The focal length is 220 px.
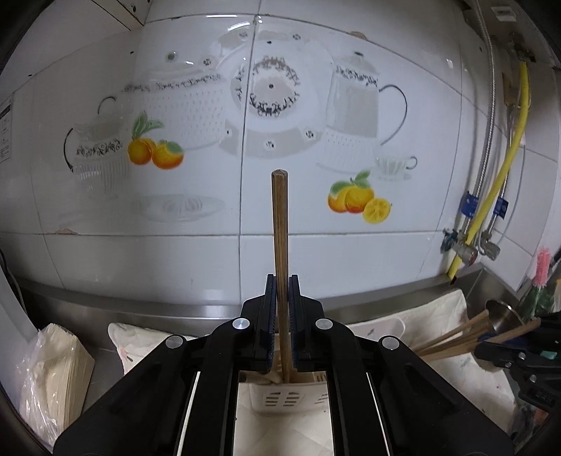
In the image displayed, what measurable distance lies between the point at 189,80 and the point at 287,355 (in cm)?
25.1

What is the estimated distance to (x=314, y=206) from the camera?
0.807 feet

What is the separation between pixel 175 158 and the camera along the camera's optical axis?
19.0cm

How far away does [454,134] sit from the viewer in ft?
0.786

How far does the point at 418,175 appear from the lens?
0.258 metres

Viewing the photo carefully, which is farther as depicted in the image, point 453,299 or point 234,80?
point 453,299

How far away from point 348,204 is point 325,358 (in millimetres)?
212

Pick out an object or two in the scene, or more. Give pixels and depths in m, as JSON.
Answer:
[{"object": "wall tiles", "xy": [245, 228], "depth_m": 0.240}, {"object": "white slotted caddy", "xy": [281, 396], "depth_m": 0.178}]

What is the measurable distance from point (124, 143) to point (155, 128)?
0.041 m

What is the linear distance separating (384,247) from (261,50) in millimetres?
302

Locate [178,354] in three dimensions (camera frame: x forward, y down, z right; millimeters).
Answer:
(60, 45, -37)

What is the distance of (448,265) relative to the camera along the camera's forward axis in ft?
1.233

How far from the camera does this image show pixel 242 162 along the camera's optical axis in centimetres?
20.8

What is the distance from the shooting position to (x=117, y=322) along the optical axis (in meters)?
0.212

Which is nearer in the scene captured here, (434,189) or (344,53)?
(344,53)

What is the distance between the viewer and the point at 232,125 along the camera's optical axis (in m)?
0.189

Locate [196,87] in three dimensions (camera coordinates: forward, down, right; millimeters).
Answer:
(164, -134, -83)

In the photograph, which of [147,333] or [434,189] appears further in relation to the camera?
[434,189]
